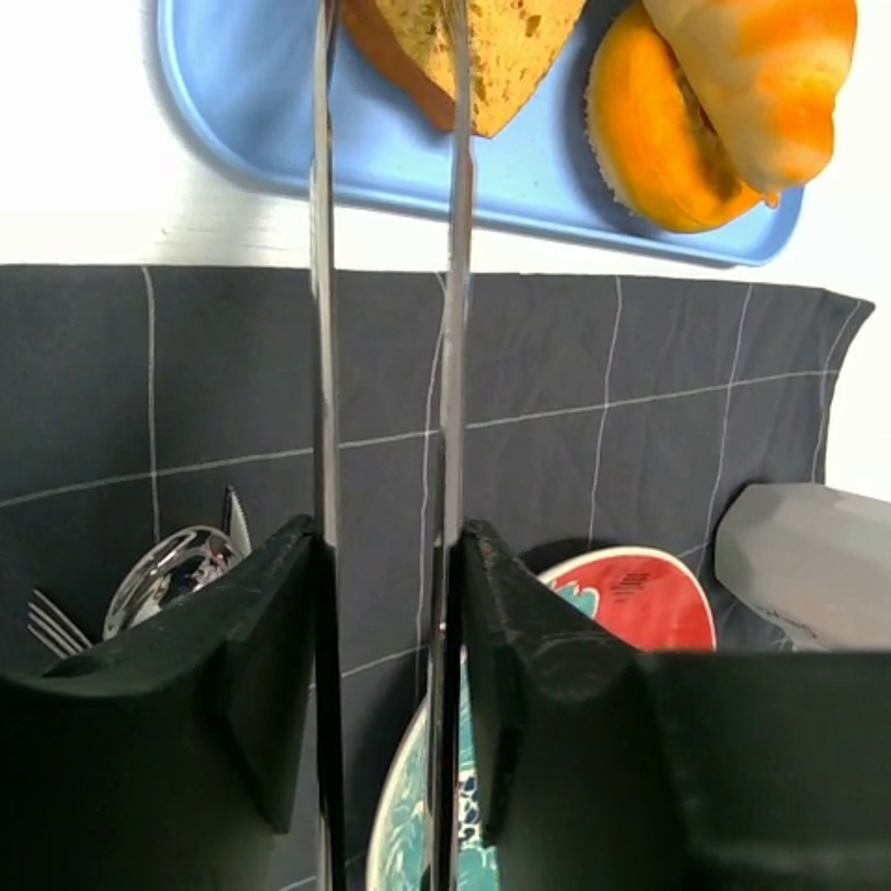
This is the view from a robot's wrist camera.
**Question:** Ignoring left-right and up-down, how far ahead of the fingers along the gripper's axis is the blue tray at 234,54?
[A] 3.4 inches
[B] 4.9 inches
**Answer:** [B] 4.9 inches

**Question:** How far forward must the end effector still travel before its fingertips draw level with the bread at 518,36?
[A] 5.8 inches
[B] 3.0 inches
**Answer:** [A] 5.8 inches

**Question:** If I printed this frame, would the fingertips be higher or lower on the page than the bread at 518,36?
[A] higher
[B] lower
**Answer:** [B] lower

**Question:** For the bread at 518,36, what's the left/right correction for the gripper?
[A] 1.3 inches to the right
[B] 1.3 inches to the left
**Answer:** [A] 1.3 inches to the right

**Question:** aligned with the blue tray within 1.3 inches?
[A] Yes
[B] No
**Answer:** [B] No

